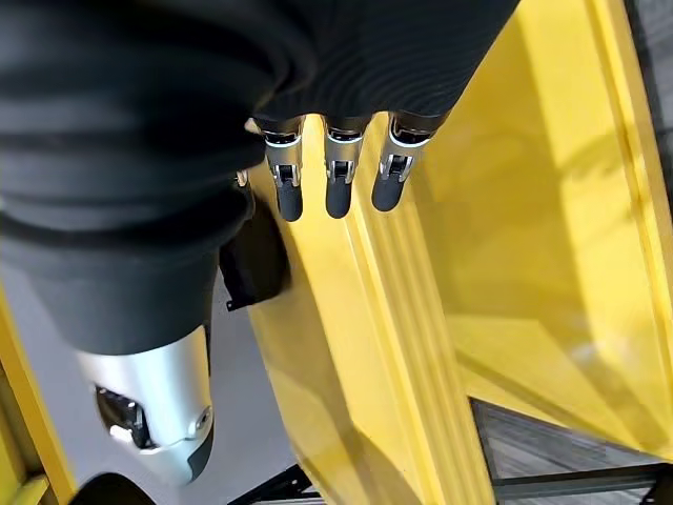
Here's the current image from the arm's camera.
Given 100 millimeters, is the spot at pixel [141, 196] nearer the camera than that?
yes
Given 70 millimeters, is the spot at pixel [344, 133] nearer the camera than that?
no
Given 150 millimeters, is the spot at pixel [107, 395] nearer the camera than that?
yes
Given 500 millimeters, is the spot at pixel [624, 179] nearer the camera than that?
yes
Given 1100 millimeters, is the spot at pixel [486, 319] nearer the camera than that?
yes
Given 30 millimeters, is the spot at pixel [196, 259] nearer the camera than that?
no
